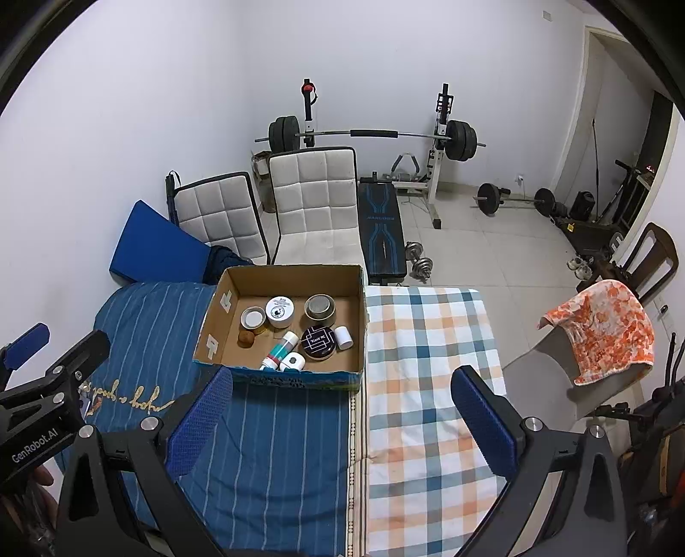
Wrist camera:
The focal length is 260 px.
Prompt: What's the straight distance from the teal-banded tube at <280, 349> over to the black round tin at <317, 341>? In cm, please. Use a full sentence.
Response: The distance of the teal-banded tube at <280, 349> from the black round tin at <317, 341> is about 8.4 cm.

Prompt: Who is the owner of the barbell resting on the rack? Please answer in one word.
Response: Unknown

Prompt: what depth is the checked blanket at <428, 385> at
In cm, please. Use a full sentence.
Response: In camera coordinates, the checked blanket at <428, 385> has a depth of 51.0 cm.

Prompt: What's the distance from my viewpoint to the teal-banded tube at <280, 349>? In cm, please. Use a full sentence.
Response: The estimated depth of the teal-banded tube at <280, 349> from the camera is 55.4 cm.

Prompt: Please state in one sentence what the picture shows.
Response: The picture shows gripper jaws in front of an open cardboard box containing small tins and tubes, in a room with exercise equipment in the background.

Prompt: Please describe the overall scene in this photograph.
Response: The photograph shows a white-walled room in which an open cardboard box of small containers rests on a blue striped fabric, beside a checked cloth. Behind it are light-coloured padded chairs, a weight bench, a barbell on a rack and further weights on the tiled floor. A brown chair and an orange-and-white cloth are on the right, and the dark jaws of grippers are visible in the foreground.

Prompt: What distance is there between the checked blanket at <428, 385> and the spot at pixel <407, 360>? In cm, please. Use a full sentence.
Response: Taking depth into account, the checked blanket at <428, 385> and the spot at pixel <407, 360> are 7.4 cm apart.

